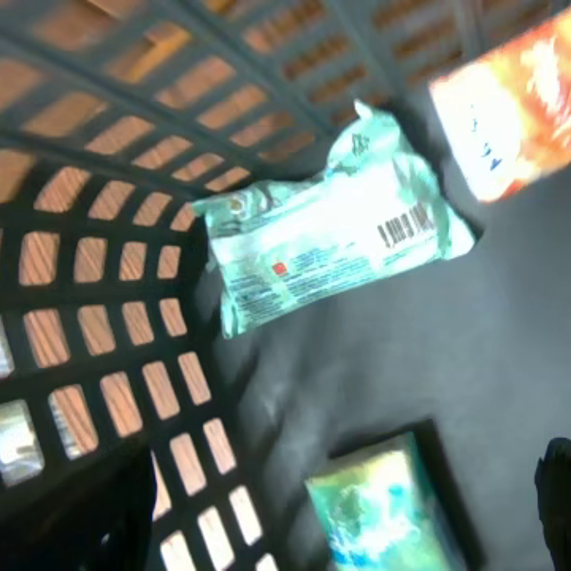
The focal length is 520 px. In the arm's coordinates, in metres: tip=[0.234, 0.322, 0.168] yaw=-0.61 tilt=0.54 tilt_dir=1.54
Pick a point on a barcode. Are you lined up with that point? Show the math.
Barcode: at (410, 224)
Going straight down, the gripper lands at: (439, 358)
Error right in the image ≈ -0.010 m
Error up in the image ≈ 0.059 m
Image right, in the arm's axes = (cos(yaw), sin(yaw)) = (cos(-0.61), sin(-0.61)) = (0.820, -0.573)
Image up, in the arm's axes = (-sin(yaw), cos(yaw)) = (0.573, 0.820)
Move = error right · image right + error up · image up = -0.010 · (0.820, -0.573) + 0.059 · (0.573, 0.820) = (0.026, 0.054) m
New position = tip + move = (0.234, 0.322) + (0.026, 0.054) = (0.260, 0.376) m
Length of the move = √(0.026² + 0.054²) = 0.060 m
Lined up (within 0.02 m)? 0.060 ≥ 0.02, so no
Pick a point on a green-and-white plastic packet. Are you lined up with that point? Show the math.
Green-and-white plastic packet: at (314, 237)
Going straight down, the gripper lands at: (439, 358)
Error right in the image ≈ -0.051 m
Error up in the image ≈ 0.054 m
Image right, in the arm's axes = (cos(yaw), sin(yaw)) = (cos(-0.61), sin(-0.61)) = (0.820, -0.573)
Image up, in the arm's axes = (-sin(yaw), cos(yaw)) = (0.573, 0.820)
Move = error right · image right + error up · image up = -0.051 · (0.820, -0.573) + 0.054 · (0.573, 0.820) = (-0.011, 0.074) m
New position = tip + move = (0.234, 0.322) + (-0.011, 0.074) = (0.223, 0.396) m
Length of the move = √((-0.011)² + 0.074²) = 0.075 m
Lined up (within 0.02 m)? 0.075 ≥ 0.02, so no
